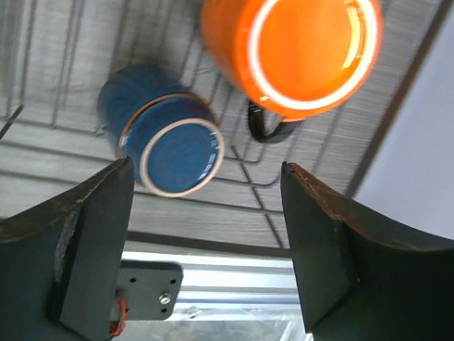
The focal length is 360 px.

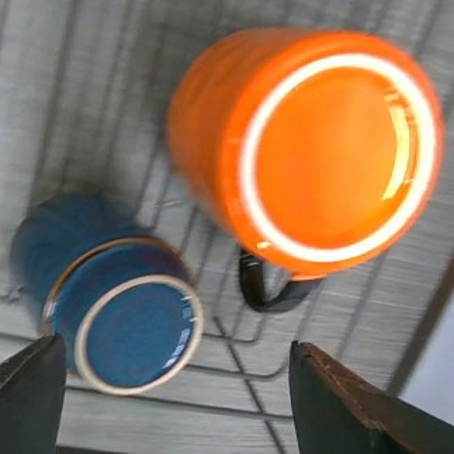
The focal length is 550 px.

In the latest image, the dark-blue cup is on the left.
